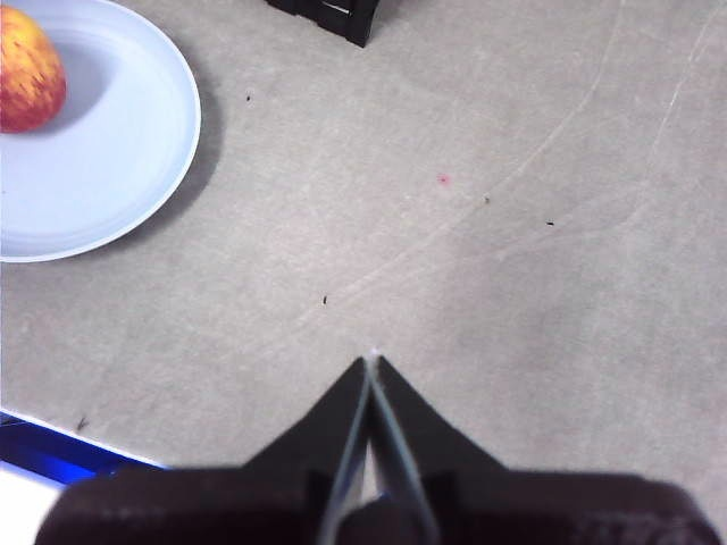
Euclidean the surface at column 128, row 358–the plate at pixel column 101, row 170 (mm): 131
range to the plate at pixel column 101, row 170 (mm): 351
the surface at column 410, row 376 distance from lens (mm): 349
the surface at column 437, row 464 or the surface at column 576, row 397 farther away: surface at column 576, row 397
sensor-to-surface at column 128, row 358 distance (mm): 322
straight-line distance the surface at column 366, row 348 to the surface at column 410, row 376 (mm): 36
the surface at column 558, row 78 or the surface at column 366, row 348 in front: surface at column 366, row 348
